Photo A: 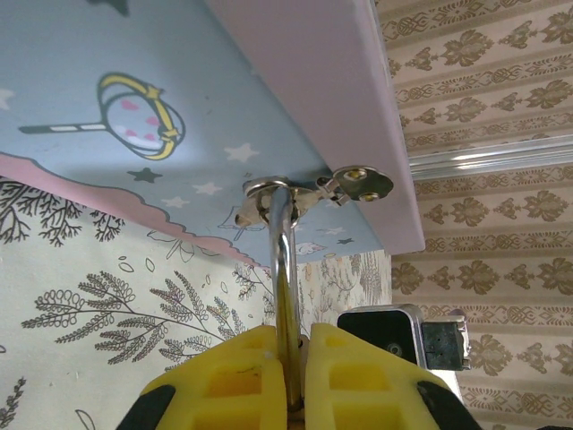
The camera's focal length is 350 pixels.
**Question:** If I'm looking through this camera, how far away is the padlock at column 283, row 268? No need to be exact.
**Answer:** 8 cm

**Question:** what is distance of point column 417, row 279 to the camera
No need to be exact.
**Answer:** 72 cm

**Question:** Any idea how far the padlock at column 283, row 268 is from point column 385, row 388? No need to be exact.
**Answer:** 3 cm

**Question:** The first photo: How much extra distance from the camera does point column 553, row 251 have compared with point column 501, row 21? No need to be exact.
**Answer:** 15 cm

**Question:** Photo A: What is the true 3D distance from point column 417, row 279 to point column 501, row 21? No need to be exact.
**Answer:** 47 cm

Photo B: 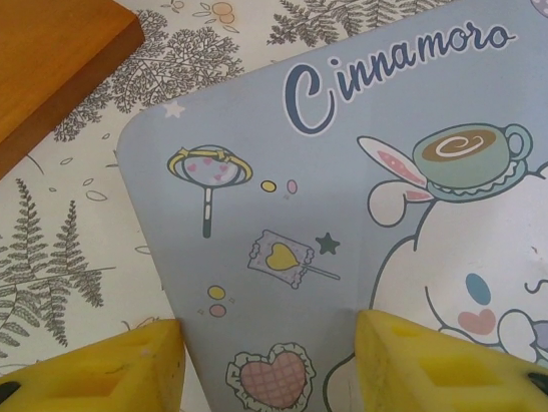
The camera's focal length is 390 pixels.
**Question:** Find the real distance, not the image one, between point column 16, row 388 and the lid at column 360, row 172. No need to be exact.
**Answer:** 9 cm

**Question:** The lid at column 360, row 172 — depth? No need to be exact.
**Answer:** 11 cm

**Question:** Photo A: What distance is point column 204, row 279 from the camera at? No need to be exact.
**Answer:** 15 cm

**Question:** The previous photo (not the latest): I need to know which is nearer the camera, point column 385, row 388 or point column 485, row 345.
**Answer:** Point column 385, row 388

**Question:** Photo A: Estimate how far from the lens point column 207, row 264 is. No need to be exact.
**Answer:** 16 cm

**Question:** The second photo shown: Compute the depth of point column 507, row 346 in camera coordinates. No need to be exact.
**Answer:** 10 cm

